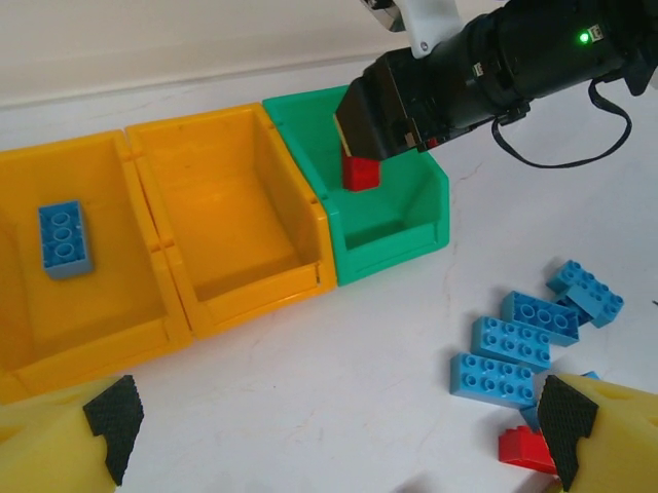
Left or right of the claw is the orange-yellow bin at (243, 226)? Answer: left
How far laterally do the gripper fingers have to travel to be aligned with the blue brick at (506, 341)? Report lengths in centimeters. Positive means right. Answer: +14.9
Along the tool's pointing axis, how far past the tip is the blue brick at (506, 341)? Report lengths in centimeters. Answer: 20.8
